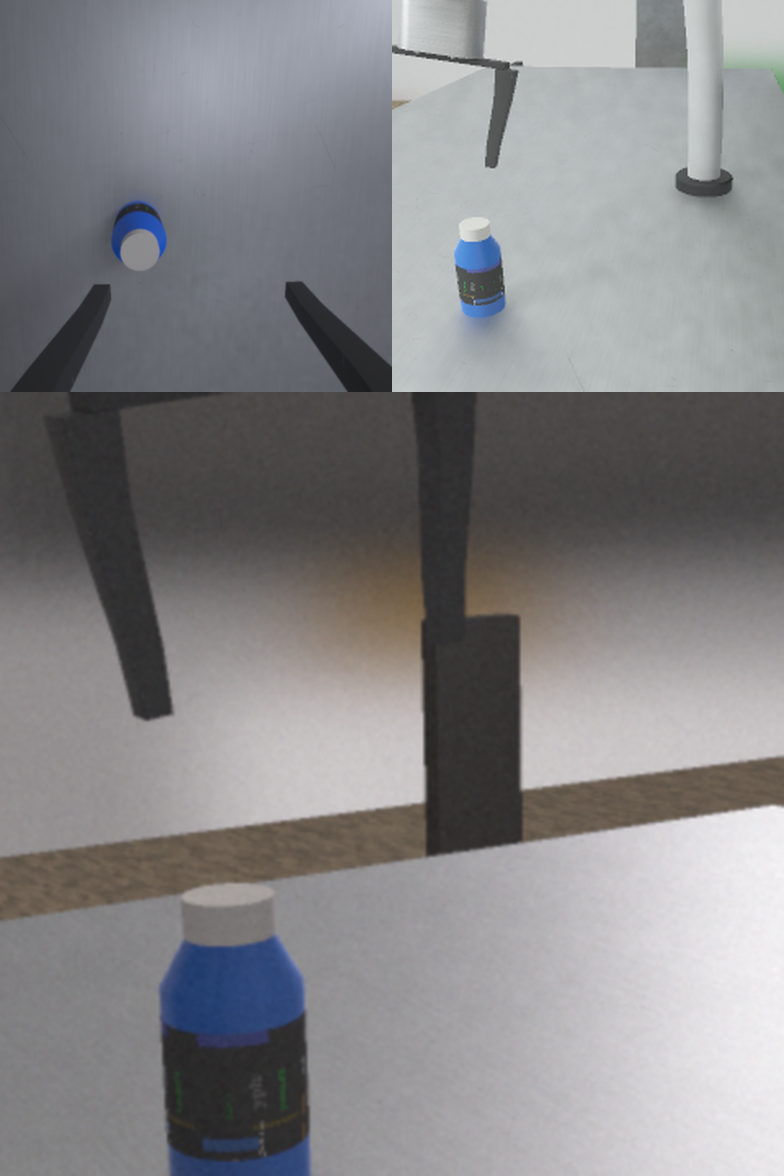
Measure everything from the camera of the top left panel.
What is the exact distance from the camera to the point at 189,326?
370 millimetres

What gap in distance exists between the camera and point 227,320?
1.240 feet

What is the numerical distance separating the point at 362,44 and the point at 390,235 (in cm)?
22.2

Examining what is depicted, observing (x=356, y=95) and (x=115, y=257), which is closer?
(x=115, y=257)

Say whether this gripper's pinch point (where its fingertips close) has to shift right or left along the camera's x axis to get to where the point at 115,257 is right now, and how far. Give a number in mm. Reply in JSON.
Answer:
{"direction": "left", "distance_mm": 87}

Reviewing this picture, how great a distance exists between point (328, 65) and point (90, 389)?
443 mm

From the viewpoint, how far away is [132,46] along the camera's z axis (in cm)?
31.1

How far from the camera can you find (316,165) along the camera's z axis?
369 mm

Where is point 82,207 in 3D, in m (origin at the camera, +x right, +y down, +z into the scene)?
(-0.117, 0.012, 0.325)

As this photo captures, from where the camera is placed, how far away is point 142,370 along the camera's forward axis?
1.205 ft

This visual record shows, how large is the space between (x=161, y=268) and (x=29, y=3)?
0.288 m

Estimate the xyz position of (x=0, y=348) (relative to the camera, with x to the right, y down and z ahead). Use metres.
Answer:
(-0.208, 0.162, 0.331)

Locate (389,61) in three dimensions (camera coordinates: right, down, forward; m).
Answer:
(0.211, -0.147, 0.366)

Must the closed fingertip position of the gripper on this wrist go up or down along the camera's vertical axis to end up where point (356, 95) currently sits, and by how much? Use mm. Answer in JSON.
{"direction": "up", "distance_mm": 164}

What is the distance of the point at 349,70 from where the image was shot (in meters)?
0.358

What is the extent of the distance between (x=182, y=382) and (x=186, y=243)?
170 millimetres

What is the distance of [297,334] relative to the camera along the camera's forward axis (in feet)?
1.310

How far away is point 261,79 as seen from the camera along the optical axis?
1.118 feet

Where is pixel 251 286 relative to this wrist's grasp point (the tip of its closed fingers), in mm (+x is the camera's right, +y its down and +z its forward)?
(63, 50, 191)

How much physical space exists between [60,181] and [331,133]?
296 millimetres

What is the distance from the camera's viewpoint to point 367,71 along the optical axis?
36.3 centimetres

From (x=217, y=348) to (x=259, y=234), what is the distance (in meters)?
0.145
